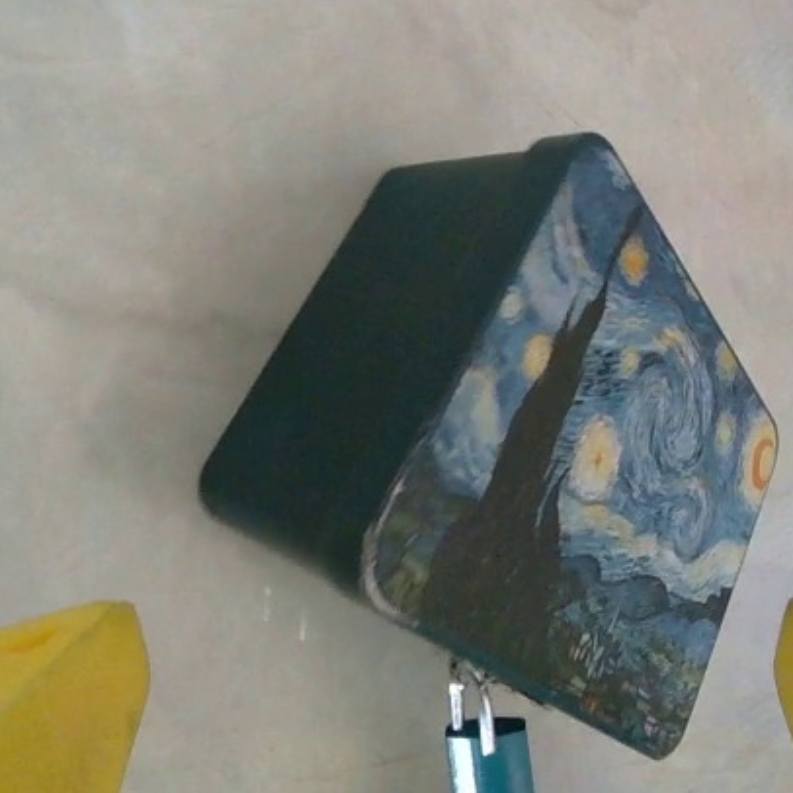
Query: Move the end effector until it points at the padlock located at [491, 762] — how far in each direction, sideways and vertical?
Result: Right 1.0cm; down 12.9cm.
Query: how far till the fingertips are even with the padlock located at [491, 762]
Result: 7.6cm.
